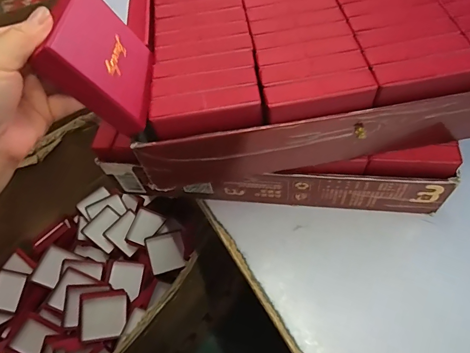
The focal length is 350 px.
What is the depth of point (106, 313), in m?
0.766
